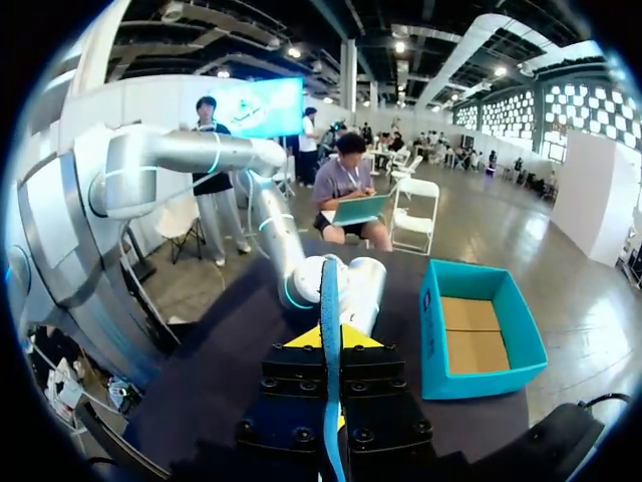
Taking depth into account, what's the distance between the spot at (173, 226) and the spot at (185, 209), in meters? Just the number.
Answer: 0.30
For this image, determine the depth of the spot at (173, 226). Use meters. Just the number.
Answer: 1.92
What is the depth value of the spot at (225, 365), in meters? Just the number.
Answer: 0.42
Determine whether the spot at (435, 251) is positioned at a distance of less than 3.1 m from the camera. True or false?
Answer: true
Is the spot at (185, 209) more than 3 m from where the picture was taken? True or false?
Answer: false
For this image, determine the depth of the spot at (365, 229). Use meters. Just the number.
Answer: 1.50
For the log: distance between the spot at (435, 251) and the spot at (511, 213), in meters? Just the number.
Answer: 3.12
